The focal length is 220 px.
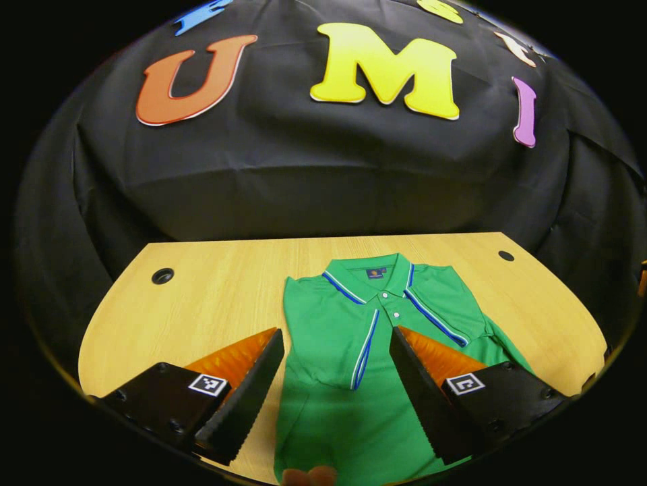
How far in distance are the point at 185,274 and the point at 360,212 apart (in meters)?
0.399

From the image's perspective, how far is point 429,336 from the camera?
23.8 centimetres

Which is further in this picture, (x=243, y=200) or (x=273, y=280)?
(x=243, y=200)

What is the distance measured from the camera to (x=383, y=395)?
166mm

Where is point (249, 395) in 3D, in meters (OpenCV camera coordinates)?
(-0.036, 0.079, 0.071)

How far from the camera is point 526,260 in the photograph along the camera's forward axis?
40.7cm

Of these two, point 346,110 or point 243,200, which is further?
point 243,200

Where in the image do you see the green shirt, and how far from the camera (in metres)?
[376,351], 0.223 metres

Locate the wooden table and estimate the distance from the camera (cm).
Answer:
(214,304), 29.5 cm

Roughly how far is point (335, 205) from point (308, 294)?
23.3 cm

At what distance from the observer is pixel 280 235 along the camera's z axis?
490mm

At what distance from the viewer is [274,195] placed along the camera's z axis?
43.0 centimetres

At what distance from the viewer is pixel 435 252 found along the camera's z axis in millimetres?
437

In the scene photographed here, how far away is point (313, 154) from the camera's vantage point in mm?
390

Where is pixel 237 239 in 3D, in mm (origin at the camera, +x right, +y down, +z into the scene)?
(-203, -10, 480)

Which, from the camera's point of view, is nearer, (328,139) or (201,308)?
(201,308)

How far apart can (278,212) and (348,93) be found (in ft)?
1.051

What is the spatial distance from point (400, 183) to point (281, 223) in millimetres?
281

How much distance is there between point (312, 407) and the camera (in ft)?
0.509
